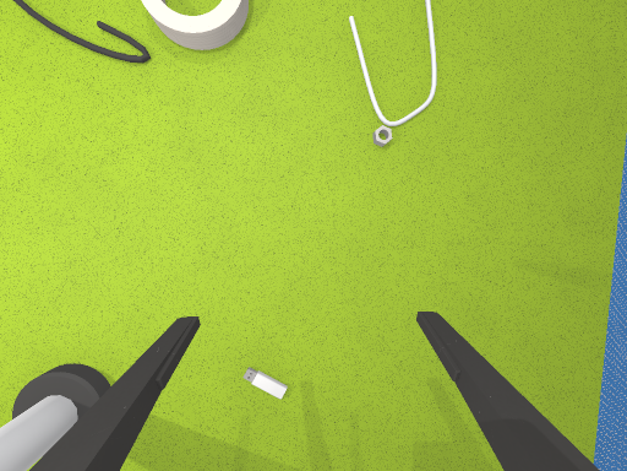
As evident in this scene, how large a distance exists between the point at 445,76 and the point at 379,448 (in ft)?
1.525

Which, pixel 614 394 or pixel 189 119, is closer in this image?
pixel 189 119

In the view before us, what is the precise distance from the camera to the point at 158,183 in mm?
279

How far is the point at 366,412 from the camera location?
298 millimetres

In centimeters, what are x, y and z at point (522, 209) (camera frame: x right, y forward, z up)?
(26.5, 30.8, 3.3)

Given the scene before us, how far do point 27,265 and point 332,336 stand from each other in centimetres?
35.4

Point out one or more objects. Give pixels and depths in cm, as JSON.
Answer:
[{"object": "plug", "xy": [265, 383], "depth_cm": 28.2}, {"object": "nut", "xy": [386, 133], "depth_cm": 29.0}]

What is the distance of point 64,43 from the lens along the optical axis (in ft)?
0.888

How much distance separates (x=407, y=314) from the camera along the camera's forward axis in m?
0.300

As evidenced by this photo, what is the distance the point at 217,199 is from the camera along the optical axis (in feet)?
0.930

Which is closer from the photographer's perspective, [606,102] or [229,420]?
[229,420]

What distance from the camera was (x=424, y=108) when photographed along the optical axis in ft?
0.966

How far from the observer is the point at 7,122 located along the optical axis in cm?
26.8

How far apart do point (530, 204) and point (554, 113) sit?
0.392ft

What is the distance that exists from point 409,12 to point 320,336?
40.7cm

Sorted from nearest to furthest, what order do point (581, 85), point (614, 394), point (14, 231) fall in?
point (14, 231) → point (581, 85) → point (614, 394)

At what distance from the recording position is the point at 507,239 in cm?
30.7

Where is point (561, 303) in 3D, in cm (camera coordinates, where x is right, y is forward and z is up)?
(32.0, 31.3, -8.8)
